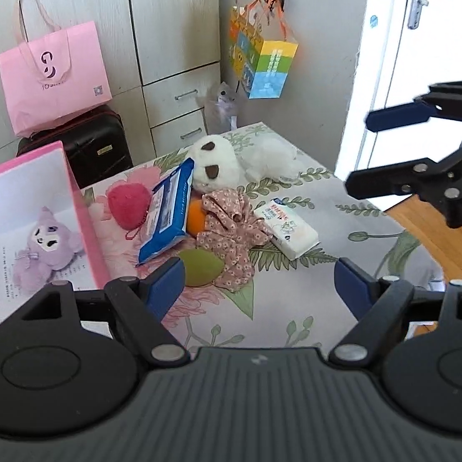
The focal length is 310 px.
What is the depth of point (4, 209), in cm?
32.2
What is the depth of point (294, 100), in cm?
92.1
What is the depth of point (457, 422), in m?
0.03
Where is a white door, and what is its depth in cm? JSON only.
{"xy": [441, 16], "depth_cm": 67.4}
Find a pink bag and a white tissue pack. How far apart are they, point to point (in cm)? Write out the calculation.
Pink bag: pixel (53, 78), depth ≈ 68.8 cm
White tissue pack: pixel (287, 228), depth ≈ 36.1 cm
Difference across the image ≈ 69.3 cm
Depth difference = 68.8 - 36.1 = 32.7 cm
Distance = √(difference across the image² + depth difference²) = √(69.3² + 32.7²) = 76.6 cm
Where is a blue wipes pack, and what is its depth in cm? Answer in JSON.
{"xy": [167, 209], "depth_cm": 34.4}
